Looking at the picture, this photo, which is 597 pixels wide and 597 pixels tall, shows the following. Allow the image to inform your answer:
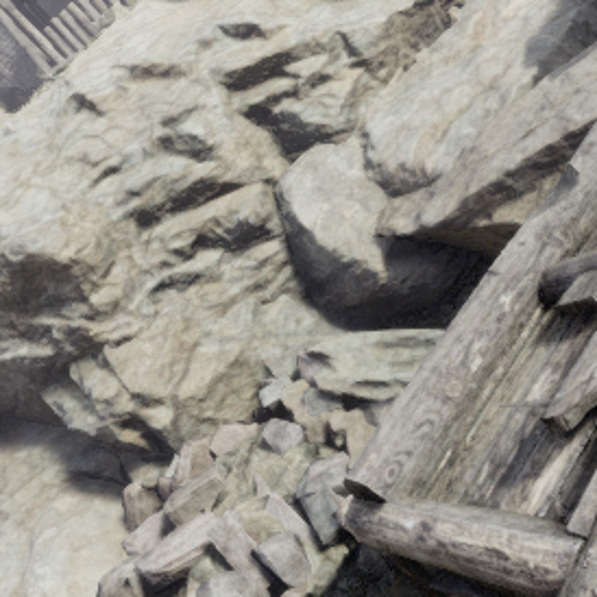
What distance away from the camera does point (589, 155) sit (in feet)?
19.3

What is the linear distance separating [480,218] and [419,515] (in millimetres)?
6036

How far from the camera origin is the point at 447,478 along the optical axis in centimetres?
465

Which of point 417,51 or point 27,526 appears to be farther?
point 417,51

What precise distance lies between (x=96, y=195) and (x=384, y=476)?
9.55 meters

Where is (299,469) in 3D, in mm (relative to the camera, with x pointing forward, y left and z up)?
(9963, -47, -2509)

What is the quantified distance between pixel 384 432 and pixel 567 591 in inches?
85.3

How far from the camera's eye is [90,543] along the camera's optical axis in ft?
40.2

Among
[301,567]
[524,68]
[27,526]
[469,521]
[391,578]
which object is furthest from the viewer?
[27,526]

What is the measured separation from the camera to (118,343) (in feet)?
40.0

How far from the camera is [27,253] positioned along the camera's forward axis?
12014 mm

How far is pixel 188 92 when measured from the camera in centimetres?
1307

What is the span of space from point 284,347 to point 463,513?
8.27m

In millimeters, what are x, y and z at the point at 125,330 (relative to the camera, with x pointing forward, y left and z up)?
(12178, 2812, -605)

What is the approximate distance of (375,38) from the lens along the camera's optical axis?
1372 cm

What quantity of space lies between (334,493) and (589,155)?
5438 millimetres

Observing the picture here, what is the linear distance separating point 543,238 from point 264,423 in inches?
276

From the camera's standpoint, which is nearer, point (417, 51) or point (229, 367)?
point (229, 367)

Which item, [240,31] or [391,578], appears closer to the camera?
[391,578]

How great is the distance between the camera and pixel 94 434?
12.2 meters

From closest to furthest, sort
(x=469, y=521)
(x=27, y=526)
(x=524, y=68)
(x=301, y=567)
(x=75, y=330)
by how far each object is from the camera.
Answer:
(x=469, y=521), (x=301, y=567), (x=524, y=68), (x=75, y=330), (x=27, y=526)

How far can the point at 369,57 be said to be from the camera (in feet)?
45.0

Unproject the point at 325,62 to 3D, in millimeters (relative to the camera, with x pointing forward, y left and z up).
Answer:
(13321, -592, 4199)
